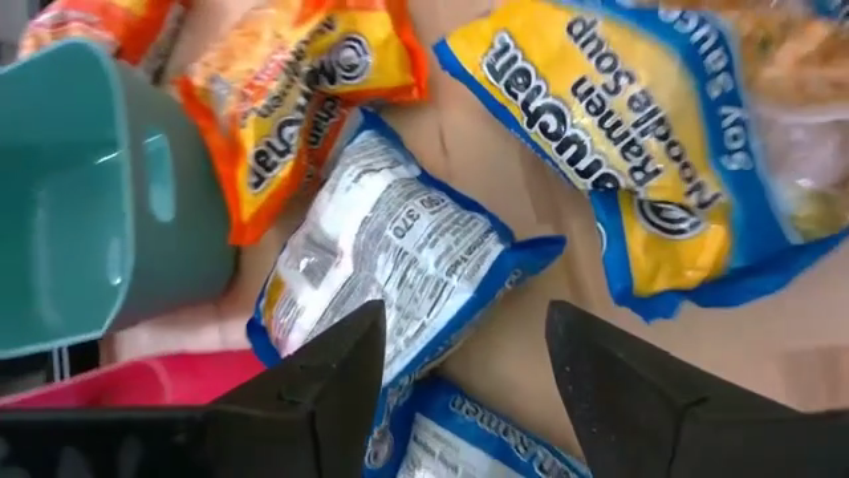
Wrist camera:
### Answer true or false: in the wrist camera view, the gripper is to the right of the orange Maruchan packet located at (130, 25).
true

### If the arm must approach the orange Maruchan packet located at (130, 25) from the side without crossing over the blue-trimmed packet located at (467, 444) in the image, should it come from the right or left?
left

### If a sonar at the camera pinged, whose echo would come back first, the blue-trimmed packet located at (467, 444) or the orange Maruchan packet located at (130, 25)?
the blue-trimmed packet

